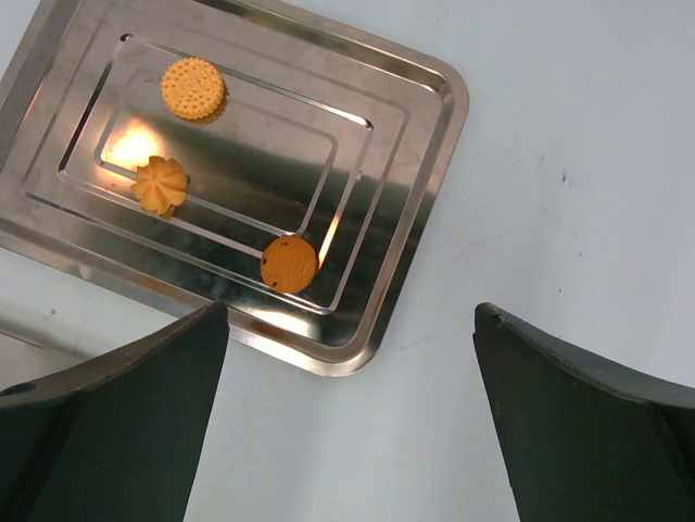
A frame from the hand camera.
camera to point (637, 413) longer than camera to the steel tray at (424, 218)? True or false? false
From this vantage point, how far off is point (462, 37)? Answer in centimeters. 34 cm
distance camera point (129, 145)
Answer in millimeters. 332 mm
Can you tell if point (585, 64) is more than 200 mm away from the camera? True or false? true
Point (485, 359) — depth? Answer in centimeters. 14 cm
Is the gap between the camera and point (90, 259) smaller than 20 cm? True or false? false
